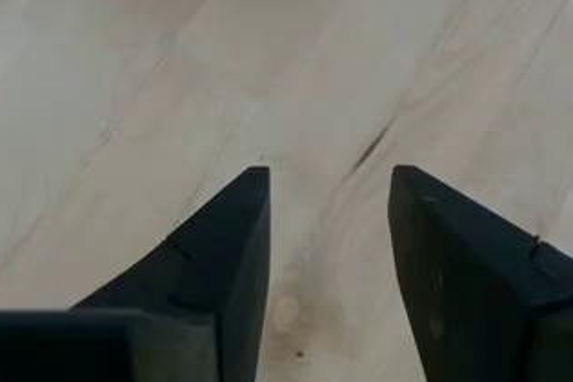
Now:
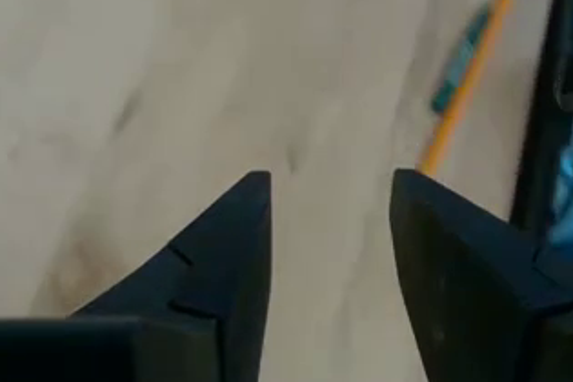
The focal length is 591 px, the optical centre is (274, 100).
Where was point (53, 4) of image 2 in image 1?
[314, 22]
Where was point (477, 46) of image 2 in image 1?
out of view
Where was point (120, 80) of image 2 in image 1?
[368, 113]
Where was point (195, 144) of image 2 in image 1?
hidden
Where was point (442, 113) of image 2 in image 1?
out of view
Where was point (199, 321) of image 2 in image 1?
on the gripper
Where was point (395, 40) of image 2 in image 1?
out of view
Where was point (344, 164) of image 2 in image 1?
out of view
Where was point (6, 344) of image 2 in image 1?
on the gripper
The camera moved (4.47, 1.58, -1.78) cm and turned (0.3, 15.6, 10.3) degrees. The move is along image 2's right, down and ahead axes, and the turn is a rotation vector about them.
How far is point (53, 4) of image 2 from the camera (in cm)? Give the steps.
In image 1: (314, 22)
Lens distortion: small
With the camera's turn undone = (314, 22) rotated by (-0.3, -15.6, -10.3) degrees = (137, 32)
Disparity in x = 137 - 53 = 84 px
Pixels from centre = 137 - 274 = -137 px
Depth = (focal length * move right - pixels from centre * move ahead) / disparity = (591 * 4.47 - (-137) * (-1.78)) / 84 = (2641.77 - 243.86) / 84 = 2397.91 / 84 = 28.5 cm
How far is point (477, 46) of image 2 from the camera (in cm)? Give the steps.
In image 1: out of view, so can't triangulate
Estimated depth ~ 37.7 cm
